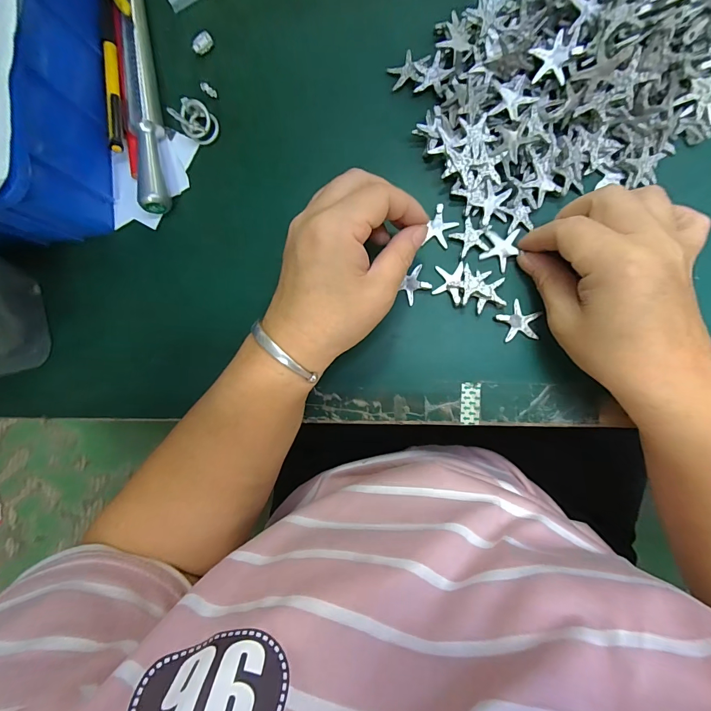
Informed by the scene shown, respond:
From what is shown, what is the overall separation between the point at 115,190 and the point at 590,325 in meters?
0.340

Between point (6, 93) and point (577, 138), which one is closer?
point (6, 93)

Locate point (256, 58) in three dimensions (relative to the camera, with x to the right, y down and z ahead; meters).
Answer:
(-0.075, -0.225, 0.278)

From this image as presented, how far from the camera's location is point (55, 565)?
7.81 inches

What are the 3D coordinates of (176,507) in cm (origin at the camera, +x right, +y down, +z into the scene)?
(-10.6, 9.0, 21.7)

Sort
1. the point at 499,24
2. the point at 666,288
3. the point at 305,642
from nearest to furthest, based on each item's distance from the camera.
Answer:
1. the point at 305,642
2. the point at 666,288
3. the point at 499,24

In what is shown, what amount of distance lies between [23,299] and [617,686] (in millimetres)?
407

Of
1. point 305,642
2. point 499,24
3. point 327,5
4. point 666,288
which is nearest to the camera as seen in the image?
point 305,642

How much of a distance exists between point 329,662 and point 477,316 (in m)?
0.206

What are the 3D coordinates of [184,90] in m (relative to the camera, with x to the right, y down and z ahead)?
(-0.129, -0.199, 0.275)

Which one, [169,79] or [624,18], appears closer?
[624,18]

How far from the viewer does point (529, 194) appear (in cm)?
24.5

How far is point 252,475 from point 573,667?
177 mm

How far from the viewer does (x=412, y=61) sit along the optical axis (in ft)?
0.849

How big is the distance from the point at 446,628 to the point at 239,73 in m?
0.381

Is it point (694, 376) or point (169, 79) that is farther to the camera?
point (169, 79)

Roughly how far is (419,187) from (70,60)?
10.02 inches

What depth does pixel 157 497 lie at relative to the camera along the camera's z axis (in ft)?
0.724

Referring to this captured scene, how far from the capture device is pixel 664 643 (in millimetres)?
149

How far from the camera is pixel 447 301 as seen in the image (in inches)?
10.01

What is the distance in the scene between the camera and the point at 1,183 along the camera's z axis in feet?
0.626

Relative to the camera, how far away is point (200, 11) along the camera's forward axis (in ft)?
0.937

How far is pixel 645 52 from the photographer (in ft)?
0.711
